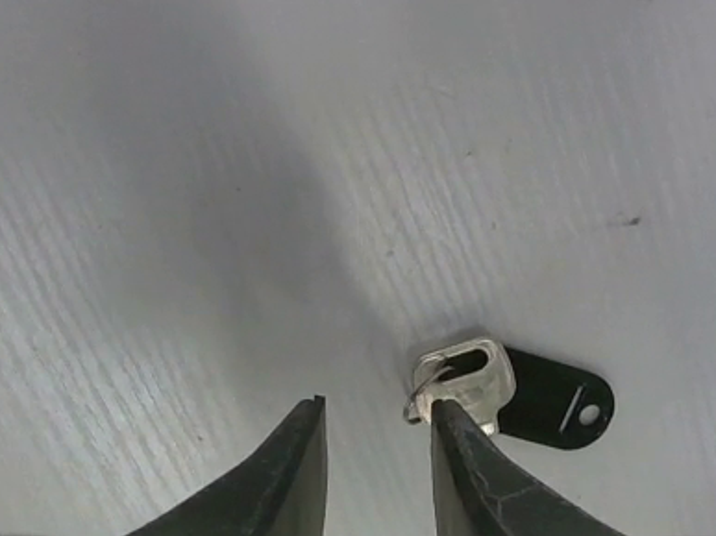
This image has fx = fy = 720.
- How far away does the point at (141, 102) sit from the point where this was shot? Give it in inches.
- 6.1 inches from the camera.
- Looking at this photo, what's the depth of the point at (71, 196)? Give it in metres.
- Somewhere near 0.156 metres.
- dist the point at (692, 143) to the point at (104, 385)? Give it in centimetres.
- I'd say 14.9 centimetres.
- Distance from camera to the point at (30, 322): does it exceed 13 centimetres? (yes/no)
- Yes.
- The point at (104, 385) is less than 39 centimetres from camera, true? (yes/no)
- Yes.
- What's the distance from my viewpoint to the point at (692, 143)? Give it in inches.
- Approximately 6.7 inches.
